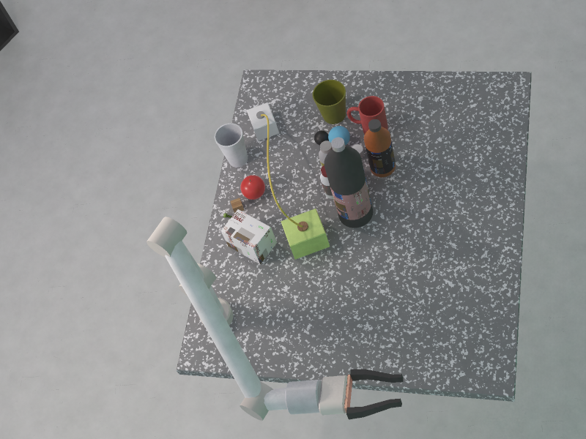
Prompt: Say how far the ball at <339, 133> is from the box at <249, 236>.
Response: Around 0.38 m.

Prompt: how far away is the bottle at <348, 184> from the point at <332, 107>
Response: It's about 0.34 m.

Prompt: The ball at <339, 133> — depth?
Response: Roughly 2.65 m from the viewpoint.

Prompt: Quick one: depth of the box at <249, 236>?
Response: 2.51 m.

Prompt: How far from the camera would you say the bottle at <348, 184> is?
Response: The depth is 2.39 m.

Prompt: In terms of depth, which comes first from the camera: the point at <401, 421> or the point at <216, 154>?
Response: Pretty sure it's the point at <401, 421>.

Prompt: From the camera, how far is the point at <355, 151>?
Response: Roughly 2.38 m from the viewpoint.

